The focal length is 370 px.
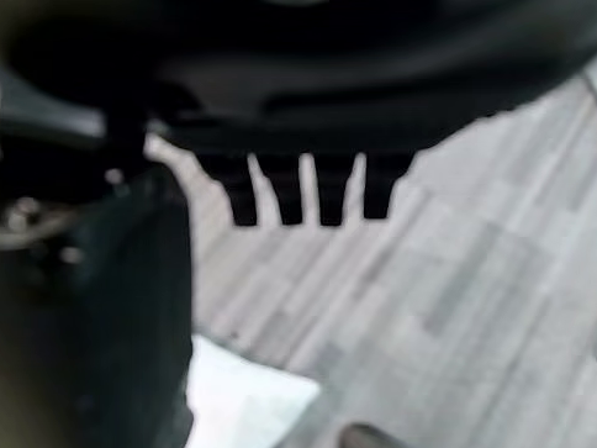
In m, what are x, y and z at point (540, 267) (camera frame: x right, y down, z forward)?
(0.367, 0.065, 0.535)

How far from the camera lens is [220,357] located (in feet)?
1.831

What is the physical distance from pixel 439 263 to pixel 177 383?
523mm

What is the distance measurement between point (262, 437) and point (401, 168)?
1.548 feet

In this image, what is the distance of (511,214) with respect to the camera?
577mm

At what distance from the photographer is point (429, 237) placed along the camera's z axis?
1.924ft

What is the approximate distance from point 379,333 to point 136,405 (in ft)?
1.594

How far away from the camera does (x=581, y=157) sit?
23.33 inches

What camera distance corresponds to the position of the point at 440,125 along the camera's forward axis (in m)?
0.068

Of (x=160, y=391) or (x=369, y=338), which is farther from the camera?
(x=369, y=338)

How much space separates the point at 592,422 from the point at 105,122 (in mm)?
618

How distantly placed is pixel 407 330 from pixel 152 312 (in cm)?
50.1

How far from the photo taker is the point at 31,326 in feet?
0.238

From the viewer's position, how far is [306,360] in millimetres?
545

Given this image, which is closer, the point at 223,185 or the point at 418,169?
the point at 223,185

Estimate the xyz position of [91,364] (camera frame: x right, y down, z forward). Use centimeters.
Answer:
(-4.4, 3.0, 8.3)

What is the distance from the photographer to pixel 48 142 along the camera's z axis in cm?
8.1

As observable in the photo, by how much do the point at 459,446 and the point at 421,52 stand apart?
0.550 m

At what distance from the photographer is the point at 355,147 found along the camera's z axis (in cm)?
7.5

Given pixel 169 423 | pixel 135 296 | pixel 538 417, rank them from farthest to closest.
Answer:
1. pixel 538 417
2. pixel 169 423
3. pixel 135 296

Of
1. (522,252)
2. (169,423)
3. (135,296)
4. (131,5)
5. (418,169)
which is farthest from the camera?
(418,169)

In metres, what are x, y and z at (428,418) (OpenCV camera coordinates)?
(0.175, 0.261, 0.483)

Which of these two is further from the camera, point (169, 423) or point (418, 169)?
point (418, 169)
